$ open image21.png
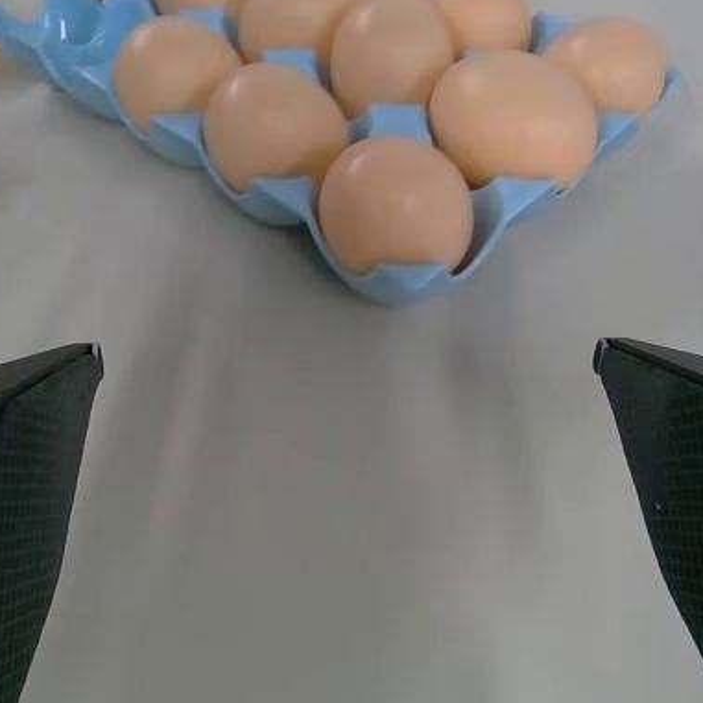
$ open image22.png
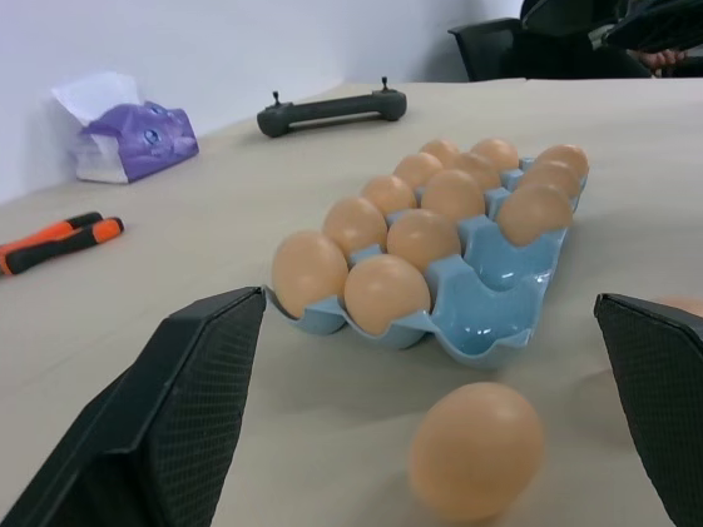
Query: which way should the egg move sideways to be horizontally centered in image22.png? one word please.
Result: left
